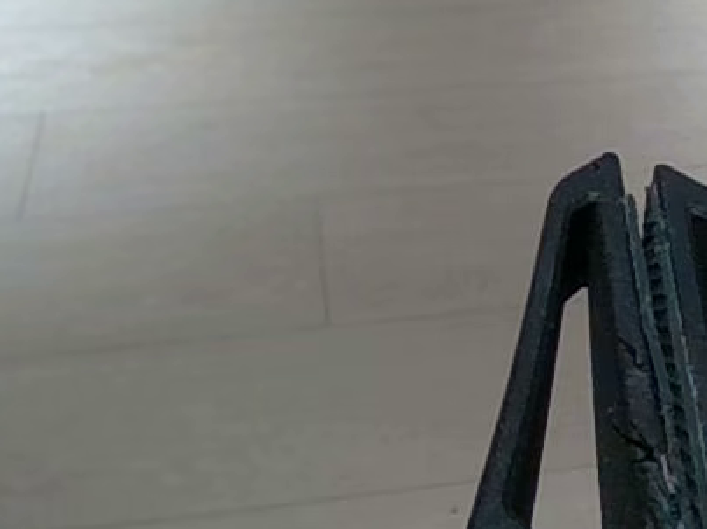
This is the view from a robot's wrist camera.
Depth-wise, the floor at pixel (123, 221) exceeds the spot at (28, 387) by 16.4 centimeters.
Looking through the camera, the spot at (295, 225) is about 117.4 centimeters away.
The camera sees the spot at (76, 289) at a depth of 111.7 centimeters.
In the real scene, the spot at (28, 387) and the floor at pixel (123, 221) are separated by 22.6 centimeters, point to point.
The range from the camera to the spot at (672, 32) is 143.3 centimeters.
Compared with the spot at (357, 440), the spot at (195, 275) is farther from the lens by 16.6 centimeters.
From the viewpoint of this photo, the spot at (374, 186) is 121.3 centimeters away.
